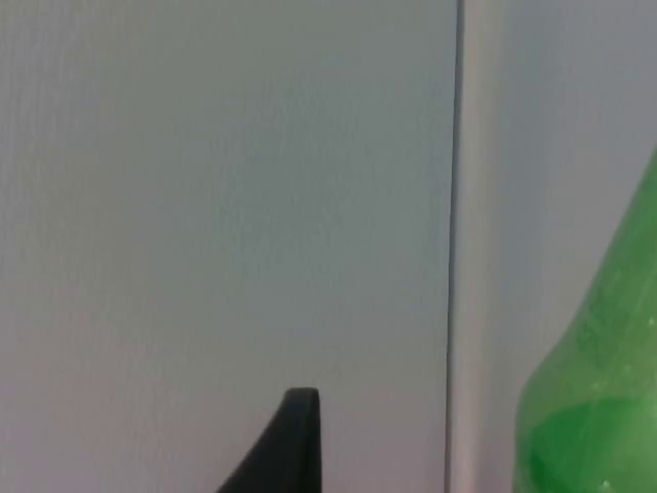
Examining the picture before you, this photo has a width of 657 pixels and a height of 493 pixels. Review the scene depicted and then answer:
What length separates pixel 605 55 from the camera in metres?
0.18

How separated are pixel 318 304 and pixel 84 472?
69 millimetres

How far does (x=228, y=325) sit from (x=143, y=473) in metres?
0.04

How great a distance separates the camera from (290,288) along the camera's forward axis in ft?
0.53

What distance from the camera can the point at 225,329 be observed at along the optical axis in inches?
6.15

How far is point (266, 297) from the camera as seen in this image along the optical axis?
0.523 ft

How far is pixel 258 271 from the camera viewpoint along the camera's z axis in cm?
15.7

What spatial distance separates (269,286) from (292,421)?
62 mm

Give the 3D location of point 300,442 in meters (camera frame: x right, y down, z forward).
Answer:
(-0.005, 0.027, 0.094)

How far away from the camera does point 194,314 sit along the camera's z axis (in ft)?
0.50

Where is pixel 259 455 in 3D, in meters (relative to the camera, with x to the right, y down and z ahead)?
(-0.010, 0.028, 0.090)

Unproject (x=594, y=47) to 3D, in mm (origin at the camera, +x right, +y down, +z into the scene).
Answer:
(74, -59, 179)

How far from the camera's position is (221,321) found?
0.510 ft

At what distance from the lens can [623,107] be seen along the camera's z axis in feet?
0.62

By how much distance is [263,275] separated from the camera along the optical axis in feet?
0.52
